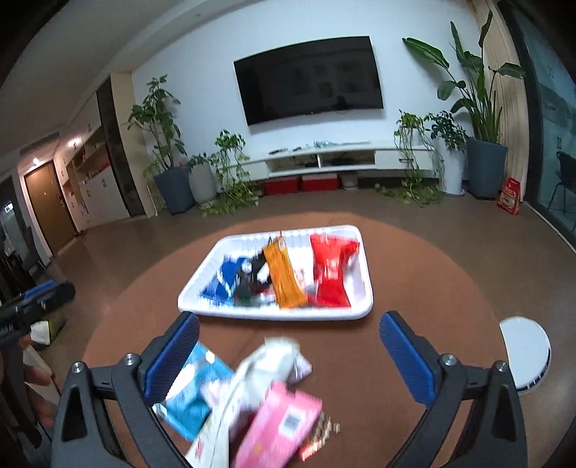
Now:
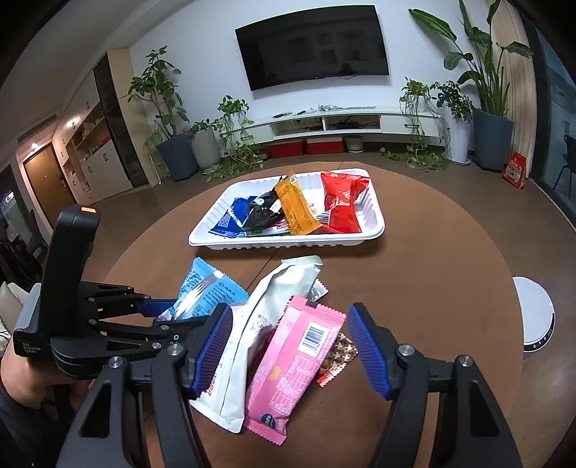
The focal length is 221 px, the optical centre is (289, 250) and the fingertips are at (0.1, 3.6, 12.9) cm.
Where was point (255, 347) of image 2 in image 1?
[237, 425]
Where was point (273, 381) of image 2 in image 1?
[256, 455]
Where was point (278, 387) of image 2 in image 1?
[260, 461]
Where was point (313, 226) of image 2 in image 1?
[300, 298]
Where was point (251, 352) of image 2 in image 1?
[233, 429]
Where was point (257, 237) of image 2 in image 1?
[244, 307]
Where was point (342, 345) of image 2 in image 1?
[321, 424]
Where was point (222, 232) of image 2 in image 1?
[210, 295]
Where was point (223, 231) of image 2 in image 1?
[211, 294]
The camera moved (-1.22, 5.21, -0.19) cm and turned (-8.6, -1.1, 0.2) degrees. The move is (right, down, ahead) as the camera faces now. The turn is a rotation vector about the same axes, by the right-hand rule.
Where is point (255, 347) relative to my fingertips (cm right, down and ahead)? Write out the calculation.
In image 1: (237, 425)
Lens distortion: too large to triangulate
Depth by eye ≈ 16.5 cm
Right of the camera ≈ -2.7 cm
Down from the camera ≈ 7.9 cm
From the fingertips = (right, down, depth) - fingertips = (-2.7, 7.9, 16.5) - (0.1, 3.6, 12.9) = (-2.8, 4.3, 3.6) cm
If I closed now, would that point be between the fingertips? no
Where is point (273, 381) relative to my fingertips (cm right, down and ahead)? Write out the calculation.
In image 1: (256, 455)
Lens distortion: too large to triangulate
Depth by eye ≈ 14.5 cm
Right of the camera ≈ -1.2 cm
Down from the camera ≈ 9.9 cm
From the fingertips = (right, down, depth) - fingertips = (-1.2, 9.9, 14.5) - (0.1, 3.6, 12.9) = (-1.3, 6.3, 1.6) cm
If I closed now, would that point be between the fingertips? no
